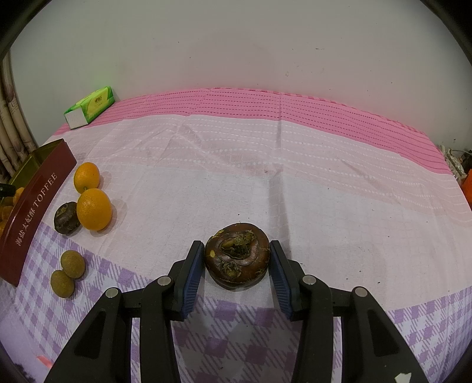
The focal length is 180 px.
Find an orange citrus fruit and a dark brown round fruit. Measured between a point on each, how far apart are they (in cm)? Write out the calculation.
Orange citrus fruit: pixel (94, 205), depth ≈ 11.9 cm
Dark brown round fruit: pixel (236, 253), depth ≈ 10.0 cm
Difference across the image ≈ 12.1 cm
Depth difference = 11.9 - 10.0 = 1.9 cm
Total distance = √(difference across the image² + depth difference²) = √(12.1² + 1.9²) = 12.2 cm
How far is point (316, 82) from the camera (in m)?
0.30
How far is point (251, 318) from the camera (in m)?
0.10
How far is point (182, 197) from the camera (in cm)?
15.7
